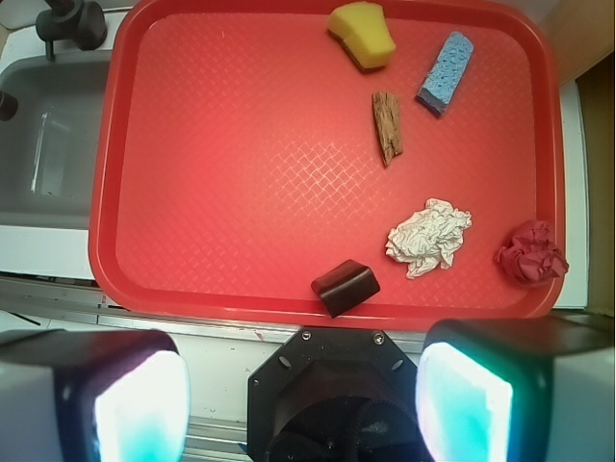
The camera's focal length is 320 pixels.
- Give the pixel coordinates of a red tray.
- column 192, row 192
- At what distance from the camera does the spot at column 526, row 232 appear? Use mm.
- ~244 millimetres
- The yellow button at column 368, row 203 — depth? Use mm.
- I can't find the yellow button in this picture.
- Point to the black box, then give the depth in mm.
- column 345, row 288, 229 millimetres
